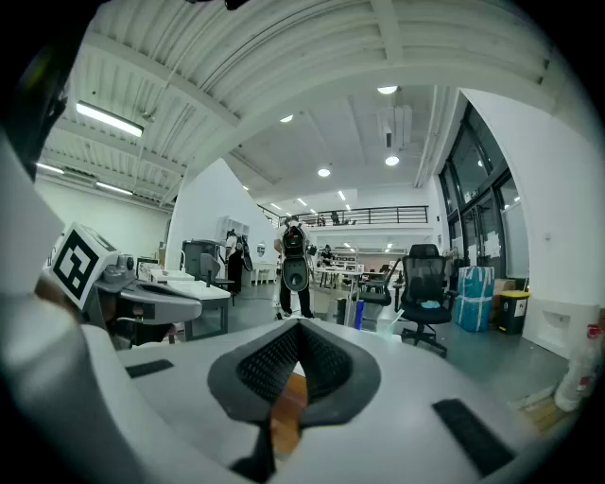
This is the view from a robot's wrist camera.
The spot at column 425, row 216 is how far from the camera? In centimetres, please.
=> The spot at column 425, row 216 sits about 467.8cm away.
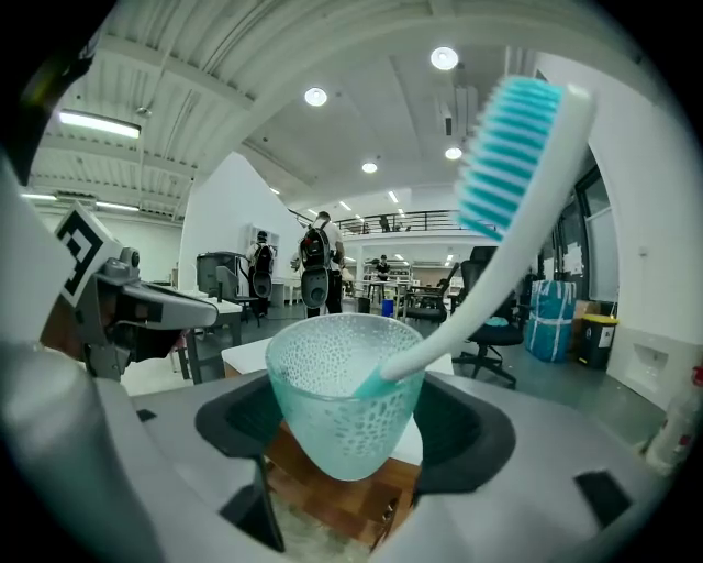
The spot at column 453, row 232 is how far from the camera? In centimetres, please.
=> The spot at column 453, row 232 sits about 479.4cm away.
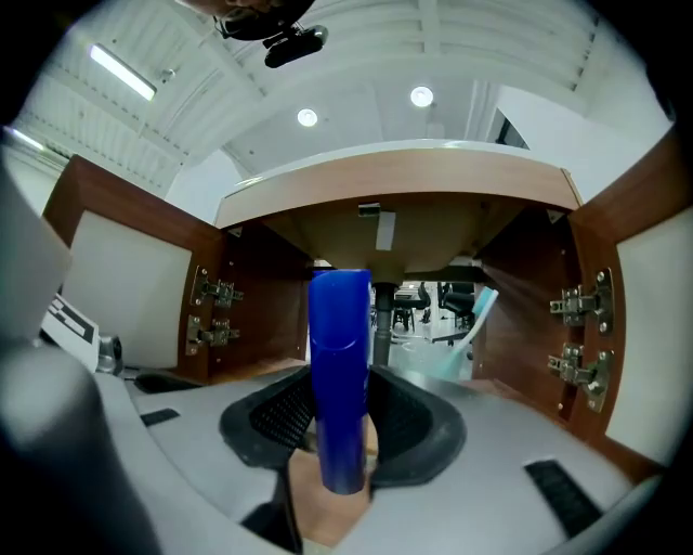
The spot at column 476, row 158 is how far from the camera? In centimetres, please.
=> The spot at column 476, row 158 sits about 12.4cm away.
